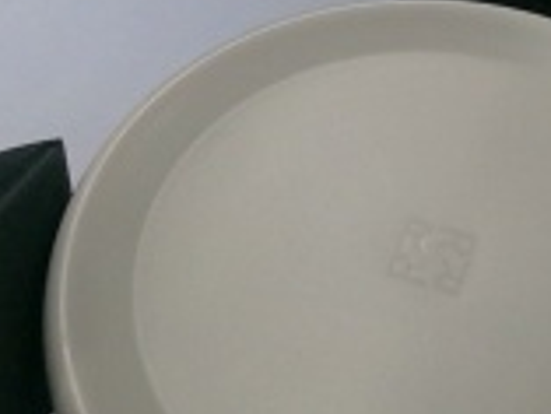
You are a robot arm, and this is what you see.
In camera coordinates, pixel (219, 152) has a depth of 85 mm.
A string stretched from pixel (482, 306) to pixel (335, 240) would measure 16 mm.
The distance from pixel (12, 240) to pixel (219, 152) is 23 mm.
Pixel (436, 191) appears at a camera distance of 80 mm.
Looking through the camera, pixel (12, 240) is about 78 mm away.
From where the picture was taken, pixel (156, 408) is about 69 mm away.
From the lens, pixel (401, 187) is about 80 mm away.
